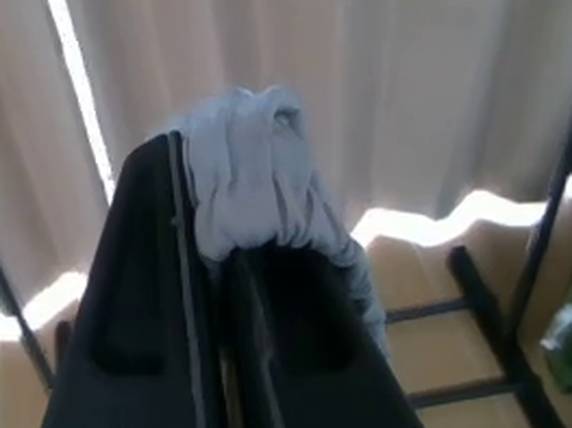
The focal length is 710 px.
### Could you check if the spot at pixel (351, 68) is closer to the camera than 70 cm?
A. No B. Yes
A.

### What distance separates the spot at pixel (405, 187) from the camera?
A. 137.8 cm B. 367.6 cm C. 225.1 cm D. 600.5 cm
A.

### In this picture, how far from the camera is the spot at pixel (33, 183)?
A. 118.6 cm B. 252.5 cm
A.

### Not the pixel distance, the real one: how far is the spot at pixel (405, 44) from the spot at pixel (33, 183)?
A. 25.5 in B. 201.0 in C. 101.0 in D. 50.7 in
A.

